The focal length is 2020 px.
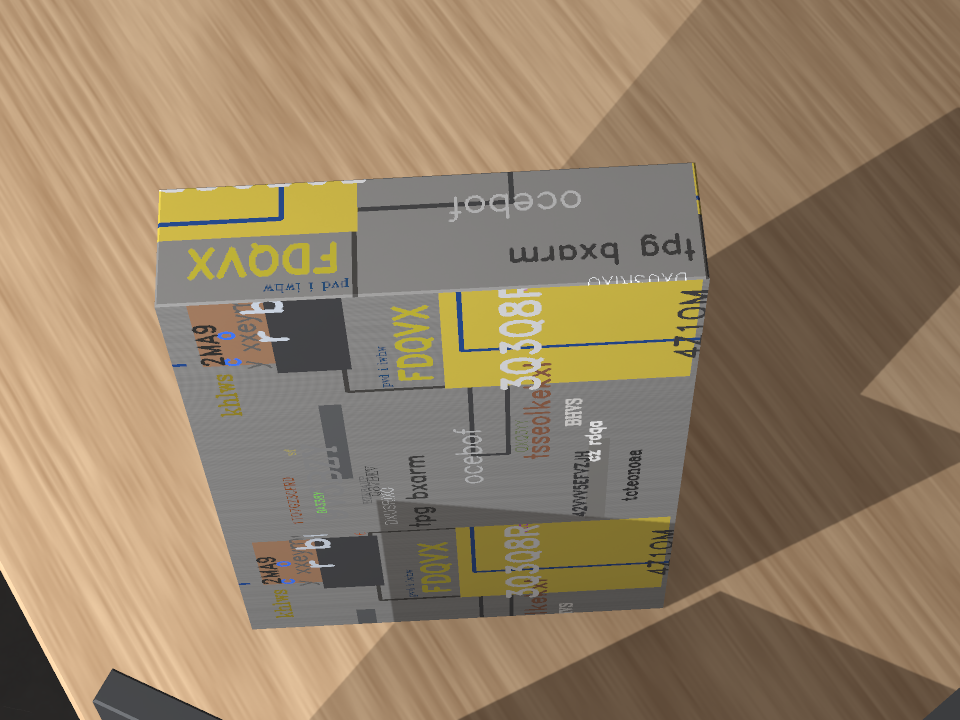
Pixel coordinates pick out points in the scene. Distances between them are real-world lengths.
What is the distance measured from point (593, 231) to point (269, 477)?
0.623 feet

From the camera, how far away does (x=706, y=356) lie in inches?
40.85

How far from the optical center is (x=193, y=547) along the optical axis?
989 millimetres

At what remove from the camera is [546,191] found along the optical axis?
2.411 ft

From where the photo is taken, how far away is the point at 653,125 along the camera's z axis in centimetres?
111.3

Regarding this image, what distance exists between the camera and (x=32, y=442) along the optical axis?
3.348 ft

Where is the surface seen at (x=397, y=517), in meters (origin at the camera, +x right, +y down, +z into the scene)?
(-0.035, 0.068, 0.869)

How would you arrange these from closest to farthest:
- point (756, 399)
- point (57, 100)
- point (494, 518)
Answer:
1. point (494, 518)
2. point (756, 399)
3. point (57, 100)

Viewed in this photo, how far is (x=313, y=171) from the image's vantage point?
3.615 ft

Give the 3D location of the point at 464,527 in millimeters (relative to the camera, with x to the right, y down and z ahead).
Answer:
(-7, 73, 880)

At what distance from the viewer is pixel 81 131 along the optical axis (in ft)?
3.67

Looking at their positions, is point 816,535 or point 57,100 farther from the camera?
point 57,100

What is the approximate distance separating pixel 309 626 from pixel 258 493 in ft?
0.47

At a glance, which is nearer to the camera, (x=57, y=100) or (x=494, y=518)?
(x=494, y=518)

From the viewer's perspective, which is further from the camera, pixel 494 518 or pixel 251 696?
pixel 251 696

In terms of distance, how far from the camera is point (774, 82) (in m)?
1.13

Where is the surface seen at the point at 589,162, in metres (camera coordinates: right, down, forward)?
(0.060, -0.107, 1.101)

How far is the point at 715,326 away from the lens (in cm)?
104.6

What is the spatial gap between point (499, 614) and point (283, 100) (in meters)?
0.33

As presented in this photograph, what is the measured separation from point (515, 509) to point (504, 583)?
0.252ft

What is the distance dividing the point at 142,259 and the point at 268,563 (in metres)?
0.24

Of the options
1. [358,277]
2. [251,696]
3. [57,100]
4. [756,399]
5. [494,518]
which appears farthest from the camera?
[57,100]

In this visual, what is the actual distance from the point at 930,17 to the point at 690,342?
1.545ft
